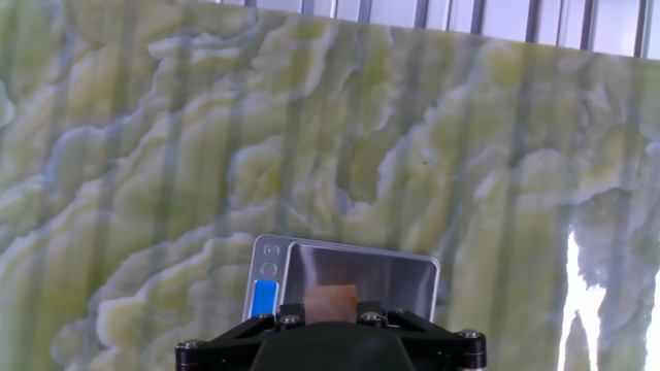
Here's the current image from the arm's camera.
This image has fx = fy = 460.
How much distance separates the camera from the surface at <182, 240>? 32.3 centimetres.
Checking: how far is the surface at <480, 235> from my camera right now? 32.9 centimetres.
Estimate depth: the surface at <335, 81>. 32.7 centimetres.
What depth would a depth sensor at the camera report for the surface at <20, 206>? 31.9 centimetres.
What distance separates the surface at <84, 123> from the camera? 32.1 centimetres.
